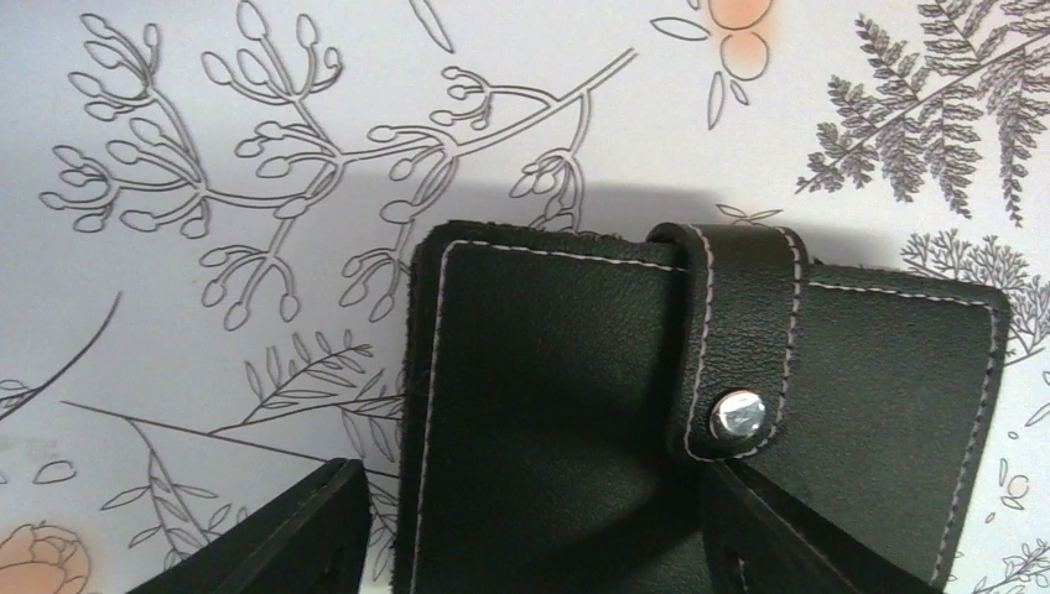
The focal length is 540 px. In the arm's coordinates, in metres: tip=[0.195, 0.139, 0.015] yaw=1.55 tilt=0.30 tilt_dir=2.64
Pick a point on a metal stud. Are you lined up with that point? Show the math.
Metal stud: at (738, 415)
Spot straight below the gripper: (537, 489)
Gap right in the image ≈ 0.029 m
Gap up in the image ≈ 0.019 m
Image right, in the arm's axes = (cos(yaw), sin(yaw)) = (cos(1.55), sin(1.55)) = (0.021, 1.000)
Image up, in the arm's axes = (-sin(yaw), cos(yaw)) = (-1.000, 0.021)
Move = gap right · image right + gap up · image up = 0.029 · (0.021, 1.000) + 0.019 · (-1.000, 0.021) = (-0.018, 0.029) m
Goal = tip + move = (0.195, 0.139) + (-0.018, 0.029) = (0.177, 0.168) m
Length of the move = √((-0.018)² + 0.029²) = 0.034 m
Lined up (within 0.02 m)? 0.034 ≥ 0.02, so no
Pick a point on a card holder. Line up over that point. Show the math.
Card holder: at (650, 374)
Spot straight below the gripper: (537, 489)
Gap right in the image ≈ 0.017 m
Gap up in the image ≈ 0.023 m
Image right, in the arm's axes = (cos(yaw), sin(yaw)) = (cos(1.55), sin(1.55)) = (0.021, 1.000)
Image up, in the arm's axes = (-sin(yaw), cos(yaw)) = (-1.000, 0.021)
Move = gap right · image right + gap up · image up = 0.017 · (0.021, 1.000) + 0.023 · (-1.000, 0.021) = (-0.023, 0.017) m
Goal = tip + move = (0.195, 0.139) + (-0.023, 0.017) = (0.172, 0.156) m
Length of the move = √((-0.023)² + 0.017²) = 0.029 m
Already lined up (within 0.02 m)? 0.029 ≥ 0.02, so no
